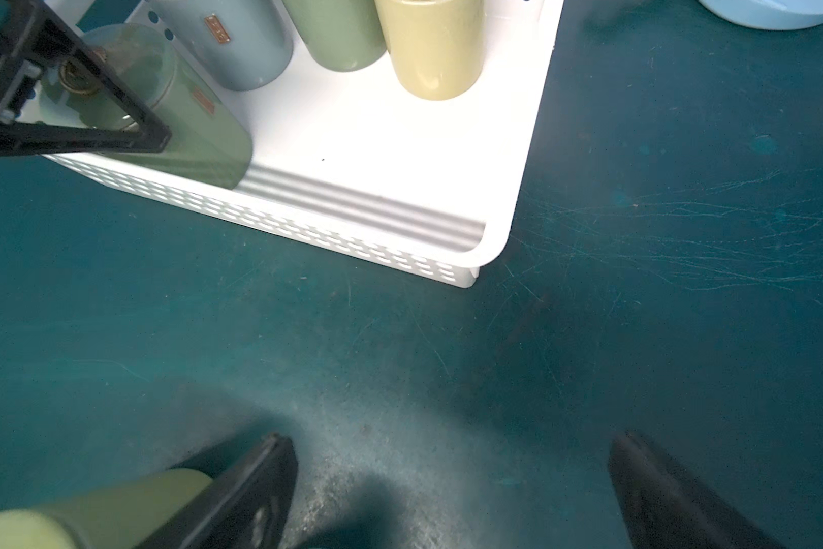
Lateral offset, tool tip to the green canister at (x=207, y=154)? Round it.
I'd say 7 inches left.

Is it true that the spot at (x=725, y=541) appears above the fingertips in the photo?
No.

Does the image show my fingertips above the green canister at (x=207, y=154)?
No.

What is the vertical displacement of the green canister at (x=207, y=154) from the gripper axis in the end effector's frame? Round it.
Approximately 2 inches up.

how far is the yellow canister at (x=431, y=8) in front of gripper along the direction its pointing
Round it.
8 inches in the pointing direction.

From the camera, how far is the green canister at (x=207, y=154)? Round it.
Maybe 10 inches.

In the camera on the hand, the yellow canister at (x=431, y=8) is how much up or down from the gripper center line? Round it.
About 5 inches up.

